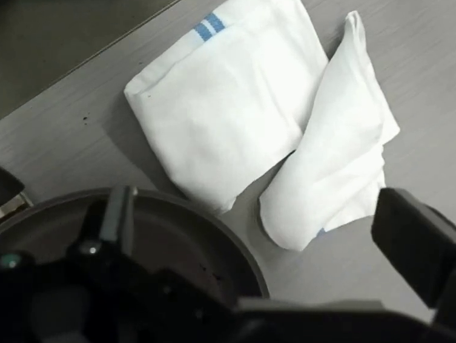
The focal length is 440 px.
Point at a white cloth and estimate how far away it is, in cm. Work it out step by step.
Position in the image: (220, 98)
Edges: (160, 160), (315, 32)
Apparent size = sqrt((315 - 160)^2 + (160 - 32)^2) = 201 px
Actual size ≈ 19.9 cm
Distance = focal length * actual size / apparent size = 440 * 19.9 / 201 = 43.6 cm
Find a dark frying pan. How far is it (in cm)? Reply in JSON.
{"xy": [185, 241], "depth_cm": 46.0}
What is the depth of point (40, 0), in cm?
127.4
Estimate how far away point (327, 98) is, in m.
0.45
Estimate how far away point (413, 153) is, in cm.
49.7
